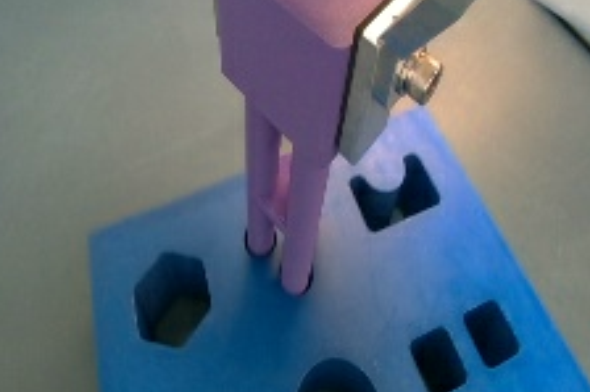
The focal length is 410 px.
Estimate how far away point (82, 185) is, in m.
0.31
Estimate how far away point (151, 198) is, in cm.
30.8
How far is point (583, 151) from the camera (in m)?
0.33
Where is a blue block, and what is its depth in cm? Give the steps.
Pixel: (417, 311)
Edges: (96, 299), (538, 299)
Size in pixels = 538 - 96 = 442 px
Real size ~ 23.7 cm
Distance = focal length * real size / size in pixels = 410 * 23.7 / 442 = 22.0 cm
